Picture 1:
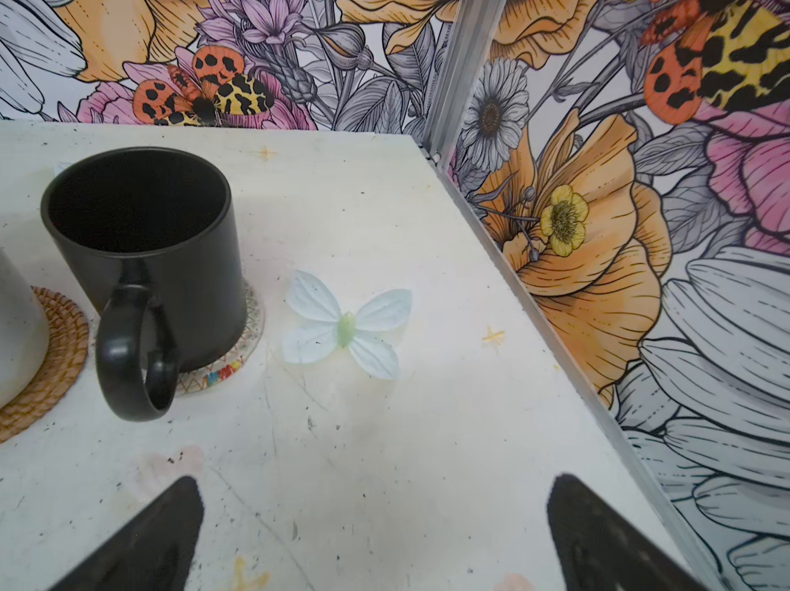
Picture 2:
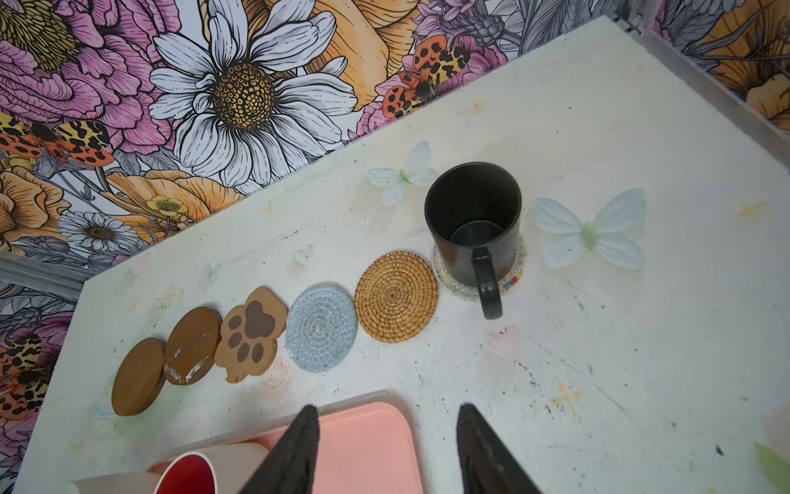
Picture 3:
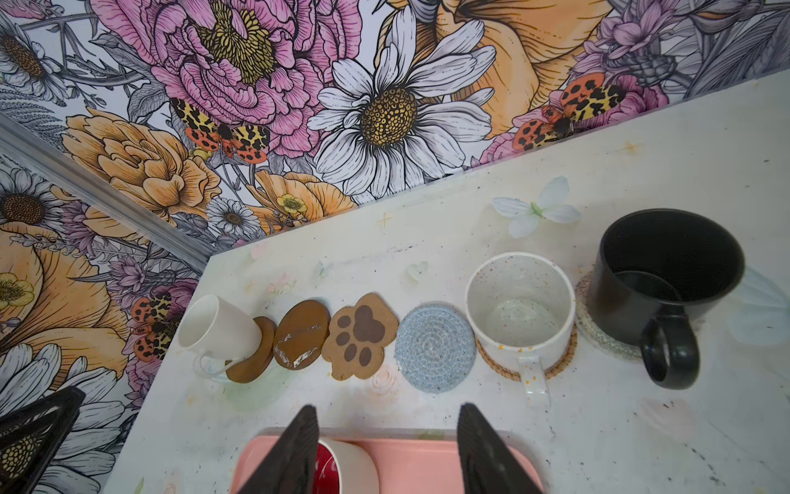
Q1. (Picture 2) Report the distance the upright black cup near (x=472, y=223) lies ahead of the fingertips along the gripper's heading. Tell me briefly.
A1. Roughly 23.9 cm ahead of the tips.

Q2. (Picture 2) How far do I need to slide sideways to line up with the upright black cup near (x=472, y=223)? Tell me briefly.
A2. Just about 10.2 cm to the right.

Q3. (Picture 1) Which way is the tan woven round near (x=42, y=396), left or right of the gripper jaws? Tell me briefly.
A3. Going by the photo, left.

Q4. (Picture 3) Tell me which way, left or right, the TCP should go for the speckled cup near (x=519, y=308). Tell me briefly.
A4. Right, that's it.

